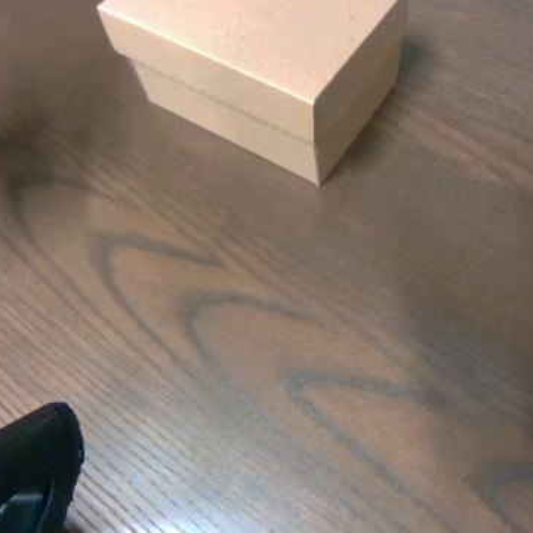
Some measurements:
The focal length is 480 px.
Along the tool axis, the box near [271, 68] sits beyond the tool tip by 27.6 cm.
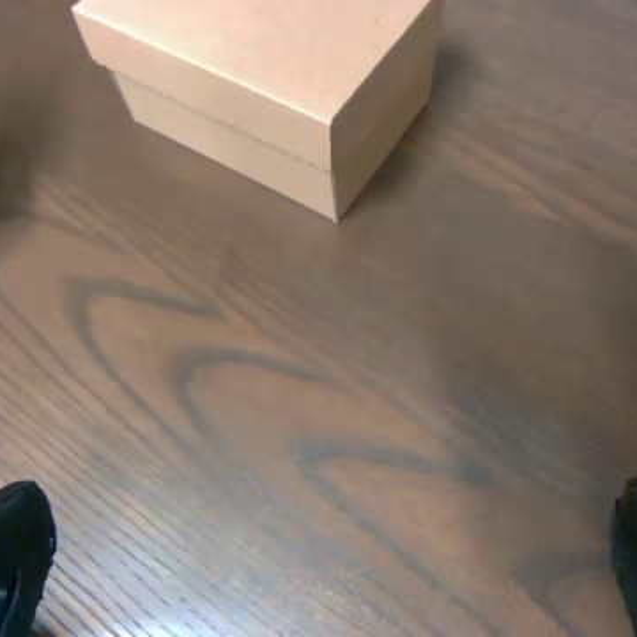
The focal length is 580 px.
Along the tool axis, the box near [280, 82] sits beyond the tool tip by 27.5 cm.
